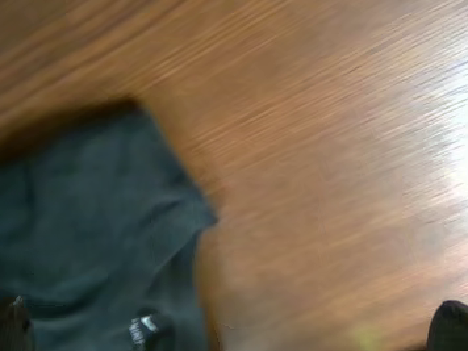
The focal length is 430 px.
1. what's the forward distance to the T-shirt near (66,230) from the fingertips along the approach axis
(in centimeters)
16.2
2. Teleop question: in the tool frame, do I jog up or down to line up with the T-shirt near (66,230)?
down
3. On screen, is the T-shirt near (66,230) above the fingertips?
yes
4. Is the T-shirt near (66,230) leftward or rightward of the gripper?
left
